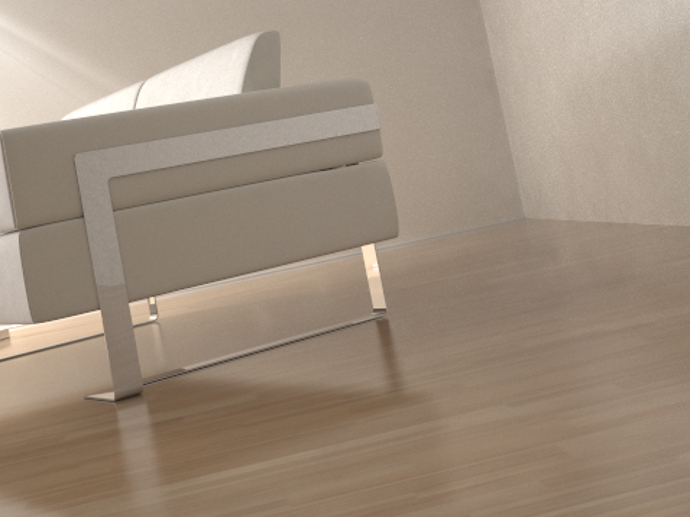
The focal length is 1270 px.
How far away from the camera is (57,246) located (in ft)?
8.53

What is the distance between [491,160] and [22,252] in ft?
11.4

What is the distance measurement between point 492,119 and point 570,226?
3.75ft

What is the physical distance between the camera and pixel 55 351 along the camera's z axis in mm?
4059

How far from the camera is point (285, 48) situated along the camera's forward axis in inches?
222

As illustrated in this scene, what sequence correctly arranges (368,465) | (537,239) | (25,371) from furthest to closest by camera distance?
(537,239) → (25,371) → (368,465)

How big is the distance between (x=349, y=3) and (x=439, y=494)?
14.6 feet

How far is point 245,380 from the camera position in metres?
2.58

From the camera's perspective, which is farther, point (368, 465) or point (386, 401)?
point (386, 401)

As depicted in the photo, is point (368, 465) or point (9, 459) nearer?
point (368, 465)

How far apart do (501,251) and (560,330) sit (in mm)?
1960

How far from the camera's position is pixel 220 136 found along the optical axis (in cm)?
279

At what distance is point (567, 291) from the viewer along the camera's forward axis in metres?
2.88

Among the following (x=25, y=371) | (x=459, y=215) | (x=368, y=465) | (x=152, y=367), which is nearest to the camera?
(x=368, y=465)

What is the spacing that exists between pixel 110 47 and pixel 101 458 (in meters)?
3.75

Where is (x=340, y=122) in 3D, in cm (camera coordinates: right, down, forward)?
(-1, -31, 295)

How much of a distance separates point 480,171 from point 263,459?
13.4ft

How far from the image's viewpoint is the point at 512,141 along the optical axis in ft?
18.7

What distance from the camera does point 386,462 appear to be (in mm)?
1623

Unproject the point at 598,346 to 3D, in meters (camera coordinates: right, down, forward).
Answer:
(0.41, 0.14, 2.11)

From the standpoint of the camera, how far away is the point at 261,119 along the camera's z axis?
9.34 feet

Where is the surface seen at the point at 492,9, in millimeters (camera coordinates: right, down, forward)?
(656, -1095, 5522)

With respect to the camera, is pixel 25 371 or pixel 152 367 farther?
pixel 25 371
